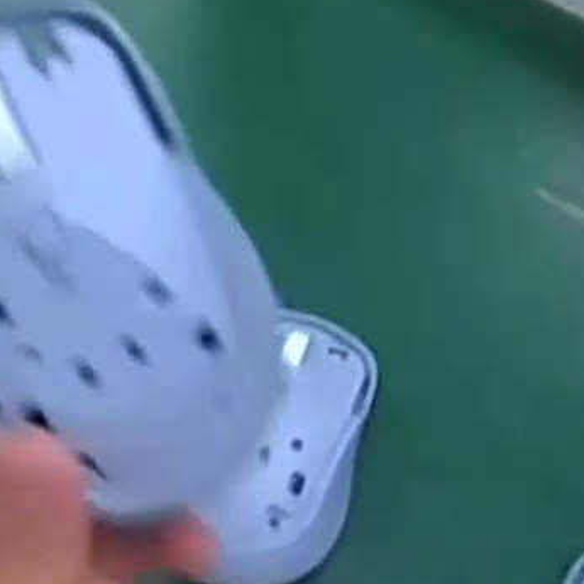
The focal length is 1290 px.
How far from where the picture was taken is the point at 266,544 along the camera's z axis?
0.397 meters

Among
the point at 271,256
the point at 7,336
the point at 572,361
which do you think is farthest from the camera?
the point at 271,256

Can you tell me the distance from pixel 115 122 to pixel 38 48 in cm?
2.0

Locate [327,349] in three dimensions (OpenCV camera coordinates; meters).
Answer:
(0.012, 0.020, 0.445)

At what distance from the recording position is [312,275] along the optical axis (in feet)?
2.146

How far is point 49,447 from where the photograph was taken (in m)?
0.234

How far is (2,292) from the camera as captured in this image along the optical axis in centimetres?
22.8

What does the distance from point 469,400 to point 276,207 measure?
138 millimetres

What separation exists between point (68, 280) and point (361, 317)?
42.3cm

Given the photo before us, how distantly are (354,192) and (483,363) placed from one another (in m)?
0.103

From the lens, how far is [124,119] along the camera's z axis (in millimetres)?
235

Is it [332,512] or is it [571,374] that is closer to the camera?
[332,512]

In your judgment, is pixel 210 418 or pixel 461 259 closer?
pixel 210 418

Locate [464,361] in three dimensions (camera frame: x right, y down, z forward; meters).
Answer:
(0.083, 0.033, 0.617)

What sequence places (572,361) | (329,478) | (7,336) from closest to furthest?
(7,336), (329,478), (572,361)

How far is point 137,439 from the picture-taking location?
0.782ft

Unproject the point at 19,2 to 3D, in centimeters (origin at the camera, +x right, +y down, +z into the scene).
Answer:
(-5.0, -5.4, 23.8)

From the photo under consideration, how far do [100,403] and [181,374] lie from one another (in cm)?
1.6

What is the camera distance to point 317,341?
44.7cm

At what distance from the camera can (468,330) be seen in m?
0.612

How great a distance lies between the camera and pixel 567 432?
1.935 ft

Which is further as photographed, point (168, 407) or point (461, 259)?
point (461, 259)

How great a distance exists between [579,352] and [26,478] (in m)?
0.389
